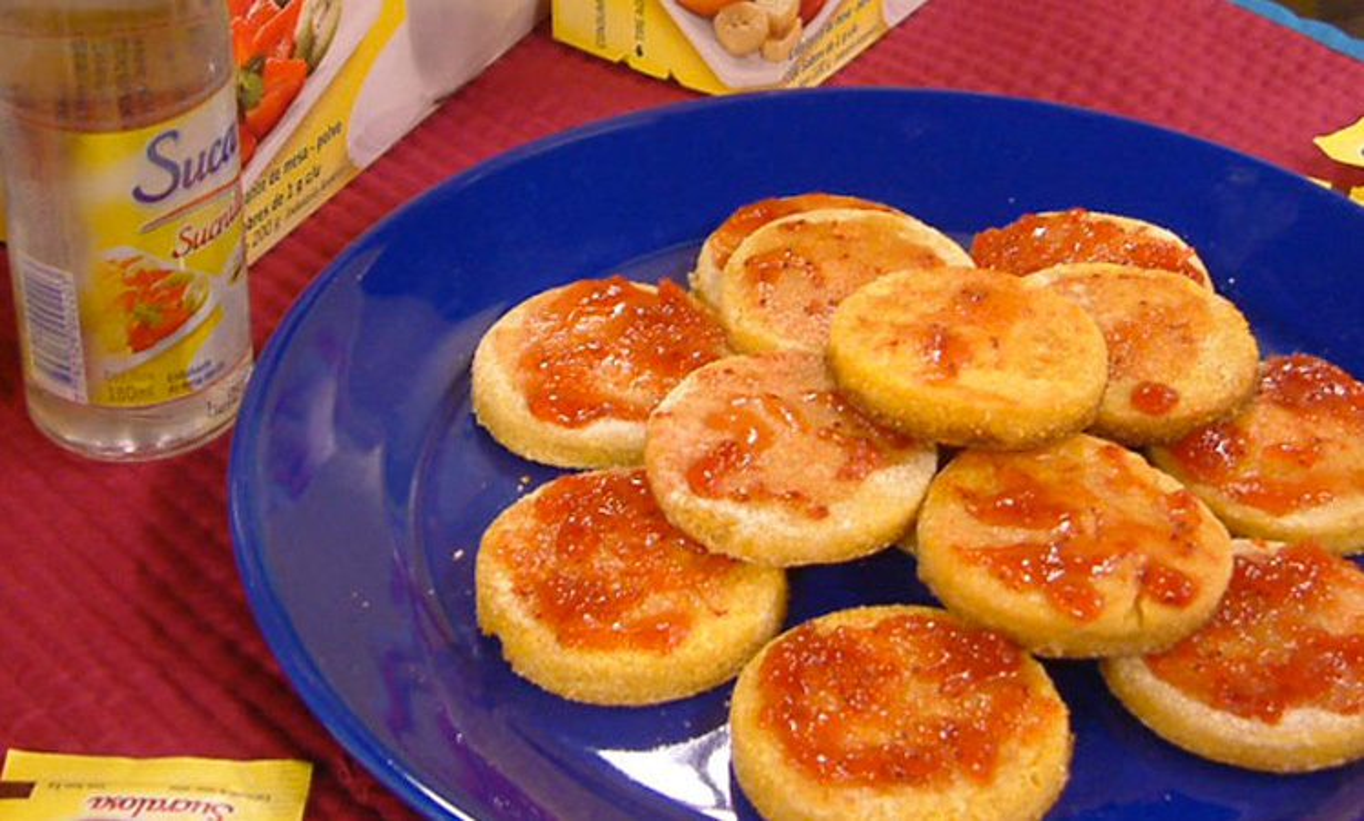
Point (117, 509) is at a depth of 21.5 inches.
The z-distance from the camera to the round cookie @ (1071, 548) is 19.2 inches.
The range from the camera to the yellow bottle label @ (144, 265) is 20.4 inches.
